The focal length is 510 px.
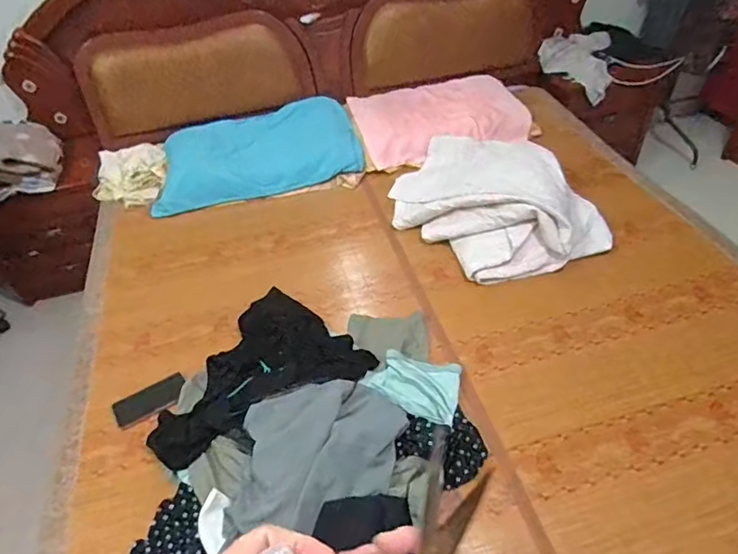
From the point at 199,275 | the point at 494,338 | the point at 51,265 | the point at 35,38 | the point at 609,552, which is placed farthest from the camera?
the point at 51,265

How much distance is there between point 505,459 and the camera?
39.66 inches

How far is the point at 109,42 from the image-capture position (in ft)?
5.81

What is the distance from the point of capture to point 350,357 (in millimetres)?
1191

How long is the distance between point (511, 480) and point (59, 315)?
1780 millimetres

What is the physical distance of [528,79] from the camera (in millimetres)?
2074

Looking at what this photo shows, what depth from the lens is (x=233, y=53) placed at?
6.079 ft

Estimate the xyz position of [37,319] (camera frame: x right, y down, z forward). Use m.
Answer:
(-1.242, 0.161, 1.927)

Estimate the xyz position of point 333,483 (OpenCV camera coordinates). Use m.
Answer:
(-0.064, 0.365, 0.910)

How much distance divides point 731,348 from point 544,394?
1.440ft

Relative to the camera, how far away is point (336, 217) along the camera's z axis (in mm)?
1609

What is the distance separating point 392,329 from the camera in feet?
4.14

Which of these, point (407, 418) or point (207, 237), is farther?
point (207, 237)

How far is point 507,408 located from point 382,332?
0.34m

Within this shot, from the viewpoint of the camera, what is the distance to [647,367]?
114.1 centimetres

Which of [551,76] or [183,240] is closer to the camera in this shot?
[183,240]

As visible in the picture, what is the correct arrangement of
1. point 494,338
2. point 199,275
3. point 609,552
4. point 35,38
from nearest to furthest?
point 609,552
point 494,338
point 199,275
point 35,38

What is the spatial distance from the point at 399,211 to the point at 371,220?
89 mm

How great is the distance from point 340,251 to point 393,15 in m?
0.98

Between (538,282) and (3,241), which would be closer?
(538,282)

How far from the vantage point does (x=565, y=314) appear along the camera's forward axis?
4.147 ft

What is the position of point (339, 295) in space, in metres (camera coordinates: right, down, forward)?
(-0.080, 0.051, 1.382)

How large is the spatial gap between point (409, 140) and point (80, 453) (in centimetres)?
133.7
